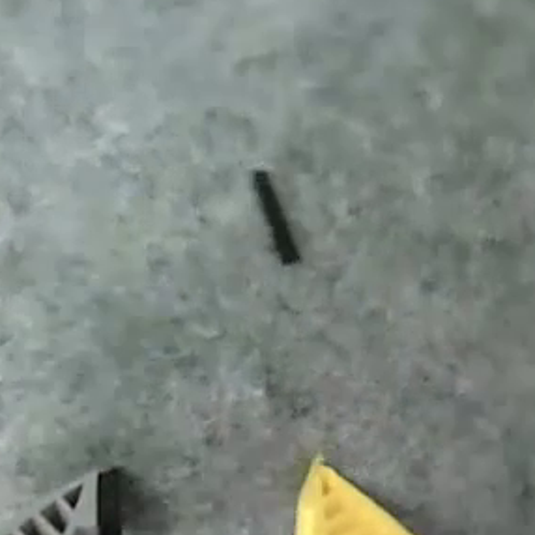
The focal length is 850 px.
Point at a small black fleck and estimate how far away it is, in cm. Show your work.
Location: (272, 216)
Edge pixels: (259, 169), (290, 263)
Size in pixels = √((290 - 259)² + (263 - 169)²) = 99 px
Real size ≈ 1.2 cm
Distance from the camera = focal length · real size / size in pixels = 850 · 1.2 / 99 = 10.3 cm
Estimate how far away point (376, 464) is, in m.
0.116
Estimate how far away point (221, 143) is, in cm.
10.5
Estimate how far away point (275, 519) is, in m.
0.119
